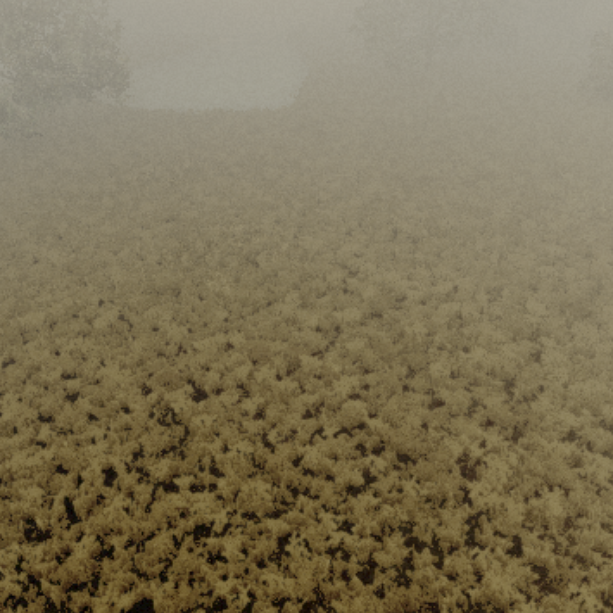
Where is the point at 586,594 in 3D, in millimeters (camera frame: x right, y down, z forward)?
(4354, 4582, 9881)

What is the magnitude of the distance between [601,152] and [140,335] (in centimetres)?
2440

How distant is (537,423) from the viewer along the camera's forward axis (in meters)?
13.1

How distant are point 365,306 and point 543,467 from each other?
21.1ft

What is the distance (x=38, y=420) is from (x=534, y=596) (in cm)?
1075

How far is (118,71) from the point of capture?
33.1 m

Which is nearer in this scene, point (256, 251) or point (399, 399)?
point (399, 399)

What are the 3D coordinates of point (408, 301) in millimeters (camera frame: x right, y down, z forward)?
(2940, -193, 17365)

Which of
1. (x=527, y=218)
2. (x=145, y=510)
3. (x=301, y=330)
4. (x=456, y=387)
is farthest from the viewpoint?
(x=527, y=218)

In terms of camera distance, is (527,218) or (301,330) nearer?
(301,330)

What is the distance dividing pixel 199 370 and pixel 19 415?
4668 mm

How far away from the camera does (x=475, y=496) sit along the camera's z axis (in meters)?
11.5

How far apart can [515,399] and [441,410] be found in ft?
6.42

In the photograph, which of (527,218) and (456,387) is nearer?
(456,387)

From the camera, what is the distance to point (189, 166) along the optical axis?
2726cm

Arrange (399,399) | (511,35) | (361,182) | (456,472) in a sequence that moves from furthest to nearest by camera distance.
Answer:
(511,35) → (361,182) → (399,399) → (456,472)

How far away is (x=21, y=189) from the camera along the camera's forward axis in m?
25.7

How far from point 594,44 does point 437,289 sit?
91.1 ft

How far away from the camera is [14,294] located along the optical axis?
1767cm

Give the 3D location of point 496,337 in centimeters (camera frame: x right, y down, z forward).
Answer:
(496, 79, 1592)
